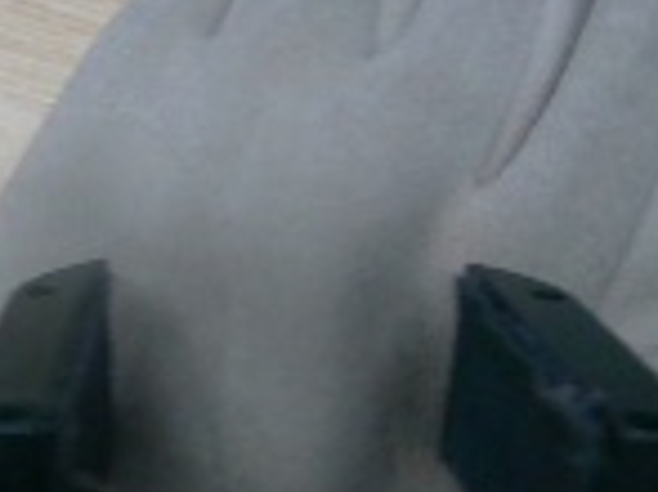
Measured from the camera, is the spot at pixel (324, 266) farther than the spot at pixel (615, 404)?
yes

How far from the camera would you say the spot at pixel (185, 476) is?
92 mm

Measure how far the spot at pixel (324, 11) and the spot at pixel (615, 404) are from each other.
70 mm

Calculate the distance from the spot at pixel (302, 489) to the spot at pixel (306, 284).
21 mm

